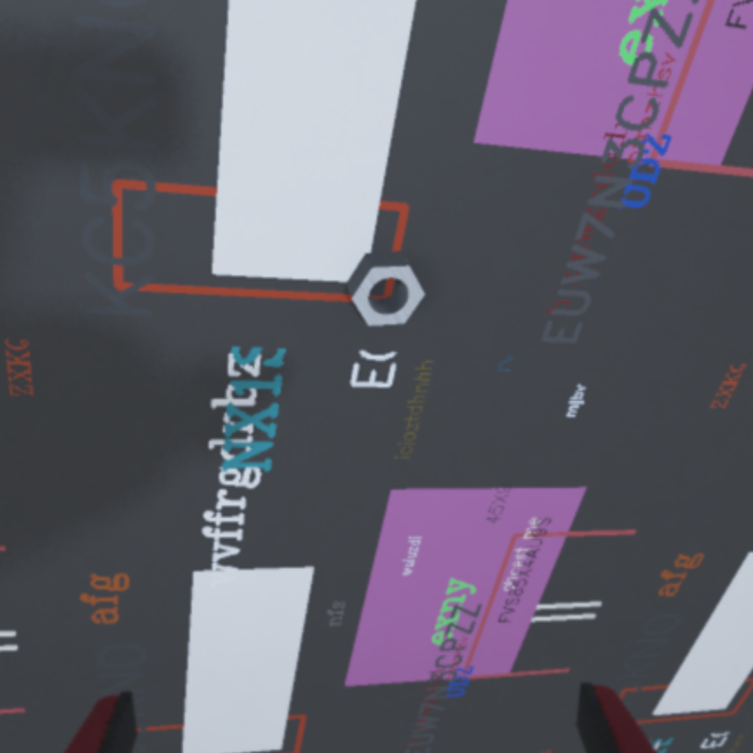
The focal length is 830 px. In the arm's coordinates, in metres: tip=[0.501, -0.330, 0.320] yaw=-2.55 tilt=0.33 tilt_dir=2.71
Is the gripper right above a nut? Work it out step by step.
Nut: at (391, 304)
Going straight down, the gripper lands at: (236, 154)
Gap right in the picture ≈ 0.057 m
Gap up in the picture ≈ -0.065 m
Picture right, in the arm's axes = (cos(yaw), sin(yaw)) = (cos(-2.55), sin(-2.55)) = (-0.830, -0.558)
Picture up, in the arm's axes = (-sin(yaw), cos(yaw)) = (0.558, -0.830)
Move = gap right × picture right + gap up × picture up = 0.057 × (-0.830, -0.558) + (-0.065) × (0.558, -0.830) = (-0.084, 0.022) m
Target = tip + move = (0.501, -0.330) + (-0.084, 0.022) = (0.417, -0.308) m
Distance to move = √((-0.084)² + 0.022²) = 0.087 m
Lined up (within 0.02 m)? 0.087 ≥ 0.02, so no
